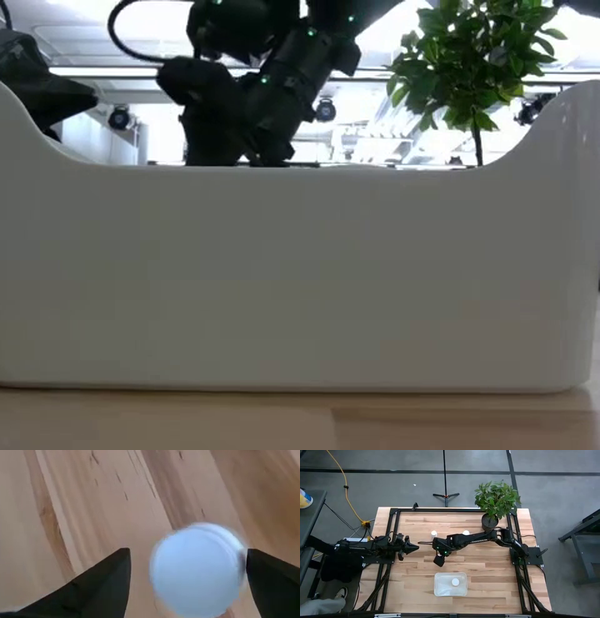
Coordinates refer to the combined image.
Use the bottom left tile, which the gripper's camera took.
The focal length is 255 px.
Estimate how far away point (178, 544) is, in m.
0.09
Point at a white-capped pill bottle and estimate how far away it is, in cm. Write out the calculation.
Position in the image: (197, 569)
Endpoints: (150, 571), (246, 571)
Apparent span = 246 - 150 = 96 px
Actual span ≈ 3.5 cm
Distance = focal length * actual span / apparent span = 255 * 3.5 / 96 = 9.3 cm
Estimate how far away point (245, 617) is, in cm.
15.7
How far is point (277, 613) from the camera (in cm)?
8.1
